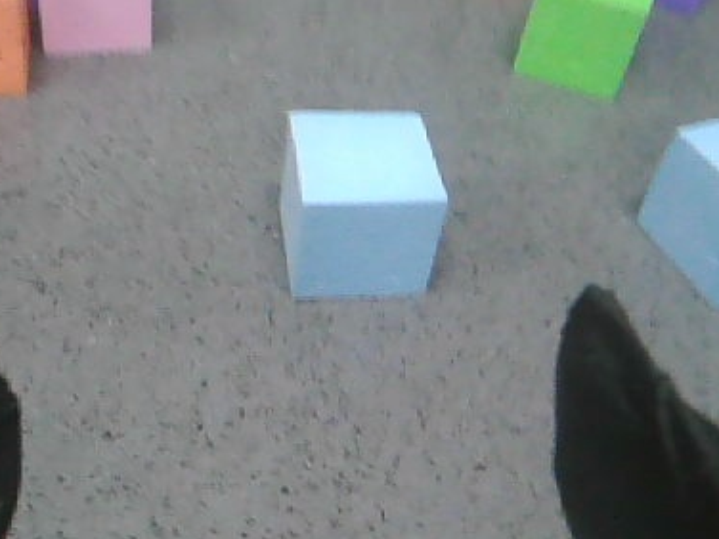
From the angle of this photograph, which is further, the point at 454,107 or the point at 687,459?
the point at 454,107

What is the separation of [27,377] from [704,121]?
0.388m

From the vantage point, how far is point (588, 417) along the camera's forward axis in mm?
108

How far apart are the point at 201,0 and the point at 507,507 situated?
367 mm

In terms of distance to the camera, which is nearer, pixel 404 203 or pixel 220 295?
pixel 404 203

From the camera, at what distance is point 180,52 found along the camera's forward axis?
52.6 centimetres

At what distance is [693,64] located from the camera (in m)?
0.580

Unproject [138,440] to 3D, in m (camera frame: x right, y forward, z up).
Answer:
(-0.081, 0.347, -0.063)

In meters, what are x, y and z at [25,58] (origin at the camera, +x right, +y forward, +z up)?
(-0.173, 0.472, 0.109)

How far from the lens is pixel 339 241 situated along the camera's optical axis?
38.1 cm

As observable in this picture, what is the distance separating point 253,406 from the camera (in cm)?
36.4

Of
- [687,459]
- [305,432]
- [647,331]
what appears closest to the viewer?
[687,459]

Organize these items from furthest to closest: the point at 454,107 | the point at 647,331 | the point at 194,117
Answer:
the point at 454,107
the point at 194,117
the point at 647,331

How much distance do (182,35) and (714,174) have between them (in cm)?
30.2

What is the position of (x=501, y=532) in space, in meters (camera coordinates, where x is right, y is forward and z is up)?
(0.050, 0.342, -0.092)

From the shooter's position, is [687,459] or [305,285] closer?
[687,459]

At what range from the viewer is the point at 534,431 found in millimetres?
374

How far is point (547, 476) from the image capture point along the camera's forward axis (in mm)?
361

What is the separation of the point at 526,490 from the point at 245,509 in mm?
103

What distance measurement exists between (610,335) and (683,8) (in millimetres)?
578

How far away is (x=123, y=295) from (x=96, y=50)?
18.7cm

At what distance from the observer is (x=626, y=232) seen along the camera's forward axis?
46.2cm

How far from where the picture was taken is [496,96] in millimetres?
532
